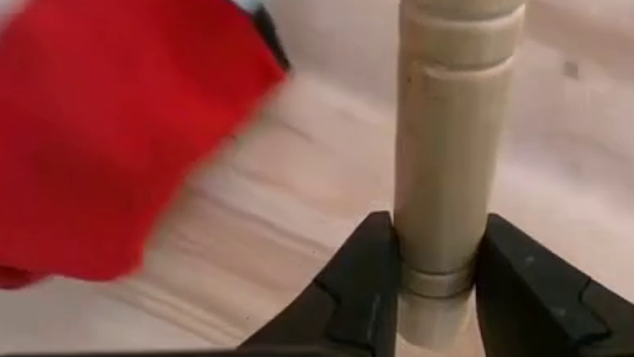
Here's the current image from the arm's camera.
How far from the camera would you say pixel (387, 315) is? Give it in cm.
Roughly 7.3 centimeters

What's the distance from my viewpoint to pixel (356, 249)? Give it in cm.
Roughly 8.7 centimeters

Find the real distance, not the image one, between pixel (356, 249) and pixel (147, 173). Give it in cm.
Roughly 9.8 centimeters

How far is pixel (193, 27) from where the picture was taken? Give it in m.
Roughly 0.153 meters

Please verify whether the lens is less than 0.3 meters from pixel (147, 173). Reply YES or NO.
YES

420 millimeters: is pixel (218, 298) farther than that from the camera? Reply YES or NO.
NO

